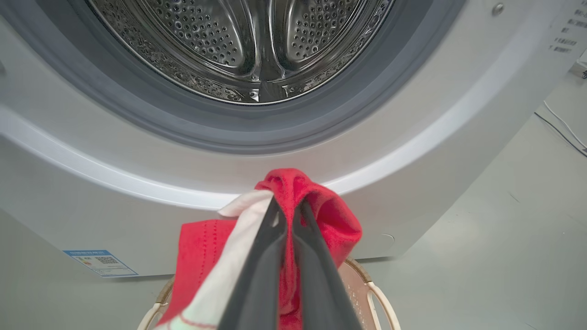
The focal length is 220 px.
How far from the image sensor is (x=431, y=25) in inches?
6.46

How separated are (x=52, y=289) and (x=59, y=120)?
0.39 m

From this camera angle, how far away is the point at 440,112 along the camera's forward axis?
22.0 cm

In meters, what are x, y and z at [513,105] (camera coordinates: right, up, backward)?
(0.213, 0.070, -0.207)

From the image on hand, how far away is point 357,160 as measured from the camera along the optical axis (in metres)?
0.26

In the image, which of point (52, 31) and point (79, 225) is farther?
point (79, 225)

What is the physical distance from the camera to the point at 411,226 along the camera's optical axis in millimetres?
364

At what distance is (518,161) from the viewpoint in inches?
30.30

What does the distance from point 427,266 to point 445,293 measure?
55mm

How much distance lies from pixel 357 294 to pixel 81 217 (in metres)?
0.37

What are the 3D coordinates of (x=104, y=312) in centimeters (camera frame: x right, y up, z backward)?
(-32.2, -23.1, -36.3)

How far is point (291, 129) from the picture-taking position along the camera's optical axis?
0.720 ft

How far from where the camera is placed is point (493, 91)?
194 mm

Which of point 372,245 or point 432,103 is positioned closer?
point 432,103

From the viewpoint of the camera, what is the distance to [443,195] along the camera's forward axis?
308 millimetres

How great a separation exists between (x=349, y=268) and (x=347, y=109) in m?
0.23

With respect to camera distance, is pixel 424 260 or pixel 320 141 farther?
pixel 424 260

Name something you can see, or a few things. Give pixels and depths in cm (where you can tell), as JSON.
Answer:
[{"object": "blue label", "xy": [100, 261], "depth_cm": 33.7}, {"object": "red clothes", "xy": [321, 215]}, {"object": "basket", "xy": [375, 298]}]
